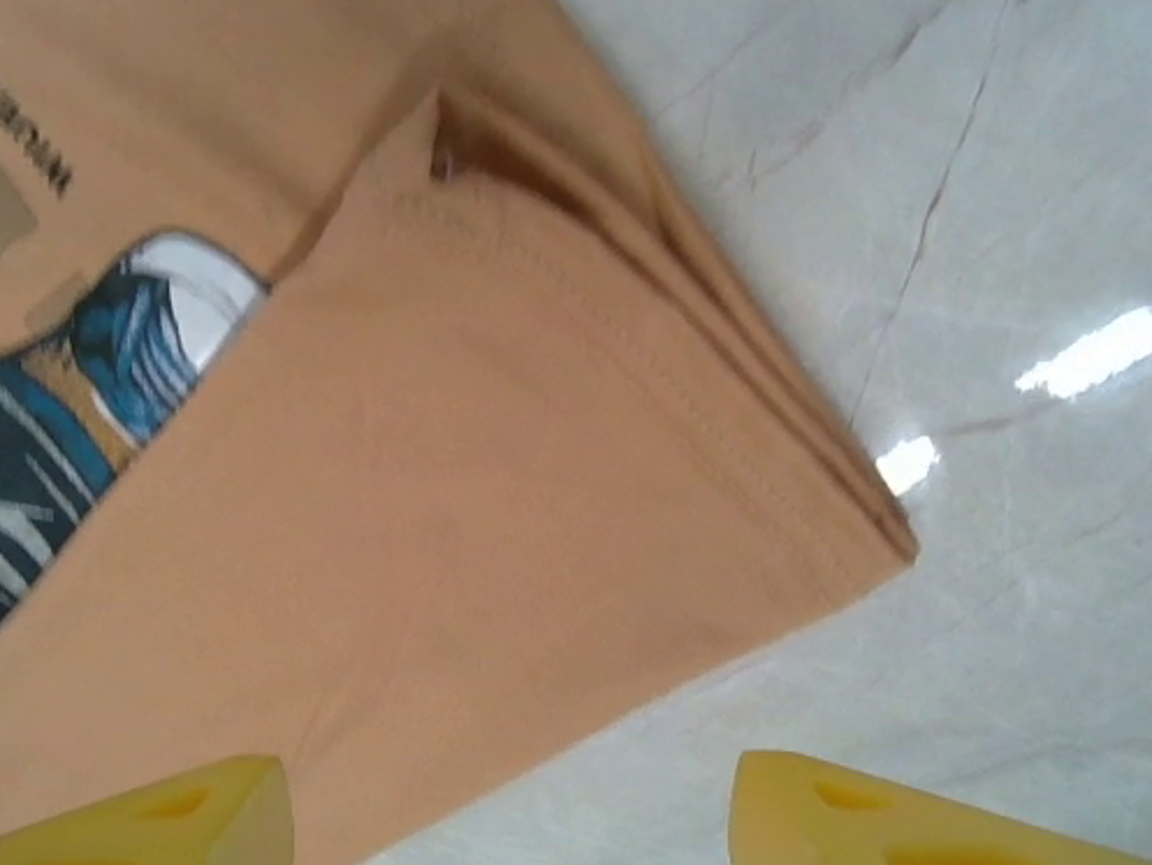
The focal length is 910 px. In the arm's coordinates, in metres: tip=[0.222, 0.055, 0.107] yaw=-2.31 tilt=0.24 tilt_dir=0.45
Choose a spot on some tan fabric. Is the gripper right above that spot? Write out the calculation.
Tan fabric: pixel (511, 471)
Spot straight below the gripper: (614, 456)
Offset right in the image ≈ -0.022 m
Offset up in the image ≈ -0.005 m
Image right, in the arm's axes = (cos(yaw), sin(yaw)) = (cos(-2.31), sin(-2.31)) = (-0.674, -0.739)
Image up, in the arm's axes = (-sin(yaw), cos(yaw)) = (0.739, -0.674)
Move = offset right × image right + offset up × image up = -0.022 × (-0.674, -0.739) + (-0.005) × (0.739, -0.674) = (0.011, 0.020) m
New position = tip + move = (0.222, 0.055) + (0.011, 0.020) = (0.233, 0.075) m
Distance to move = √(0.011² + 0.020²) = 0.023 m
Lined up (within 0.02 m)? 0.023 ≥ 0.02, so no
